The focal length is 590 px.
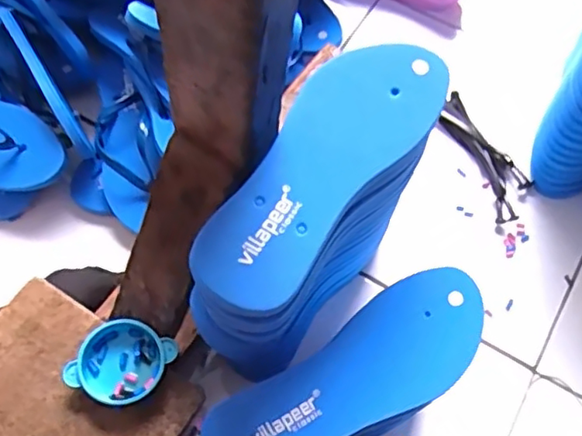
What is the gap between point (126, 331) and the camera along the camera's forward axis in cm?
53.6

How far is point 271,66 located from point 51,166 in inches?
16.09

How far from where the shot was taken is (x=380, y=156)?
0.406 meters

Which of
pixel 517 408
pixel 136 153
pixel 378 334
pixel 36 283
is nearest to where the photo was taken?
pixel 378 334

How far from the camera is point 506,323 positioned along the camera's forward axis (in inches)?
25.55

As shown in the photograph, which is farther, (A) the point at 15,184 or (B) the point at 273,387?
(A) the point at 15,184

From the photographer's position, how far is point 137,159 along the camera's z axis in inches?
27.34

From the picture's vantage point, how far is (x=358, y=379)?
1.504 ft

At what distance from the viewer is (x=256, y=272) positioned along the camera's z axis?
1.219 feet

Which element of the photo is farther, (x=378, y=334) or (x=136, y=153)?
(x=136, y=153)

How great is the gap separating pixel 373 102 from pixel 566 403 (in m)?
0.408

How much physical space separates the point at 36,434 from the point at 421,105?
1.342ft

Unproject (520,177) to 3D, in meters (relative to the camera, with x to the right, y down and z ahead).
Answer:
(0.282, -0.050, 0.718)

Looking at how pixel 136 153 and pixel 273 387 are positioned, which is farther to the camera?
pixel 136 153

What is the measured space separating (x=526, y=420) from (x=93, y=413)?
1.400 ft

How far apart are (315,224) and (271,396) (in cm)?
14.9

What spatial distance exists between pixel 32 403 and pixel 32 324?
6.9cm

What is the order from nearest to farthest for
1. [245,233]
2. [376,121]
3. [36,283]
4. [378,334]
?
[245,233], [376,121], [378,334], [36,283]

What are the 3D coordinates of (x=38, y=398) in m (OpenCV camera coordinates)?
(-0.216, 0.155, 0.512)

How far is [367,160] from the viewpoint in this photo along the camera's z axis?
0.404 metres

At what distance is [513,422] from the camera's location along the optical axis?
1.975 ft

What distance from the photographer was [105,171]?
0.689 meters

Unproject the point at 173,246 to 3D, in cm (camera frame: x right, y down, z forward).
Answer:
(-9.4, 2.3, 47.8)
